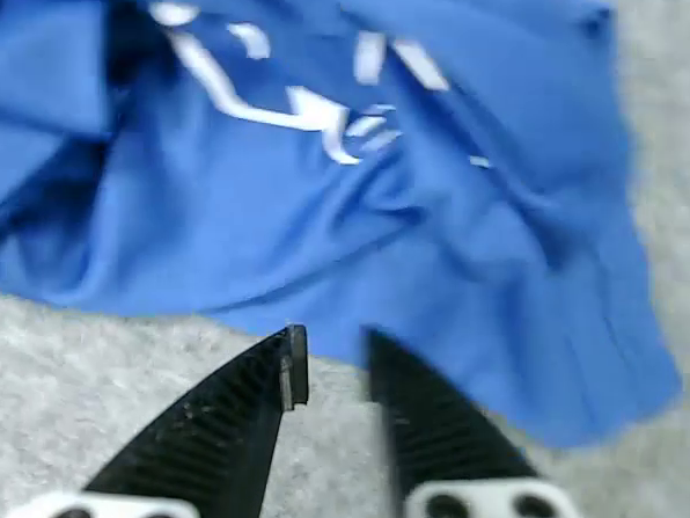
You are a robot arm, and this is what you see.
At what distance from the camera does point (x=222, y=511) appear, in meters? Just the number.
0.076
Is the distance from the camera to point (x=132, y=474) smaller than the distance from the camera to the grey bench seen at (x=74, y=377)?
yes
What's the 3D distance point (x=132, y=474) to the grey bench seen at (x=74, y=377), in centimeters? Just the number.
10.6
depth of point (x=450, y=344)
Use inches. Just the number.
6.9
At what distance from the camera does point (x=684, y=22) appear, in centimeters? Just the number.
16.8
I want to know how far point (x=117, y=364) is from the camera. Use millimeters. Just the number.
172
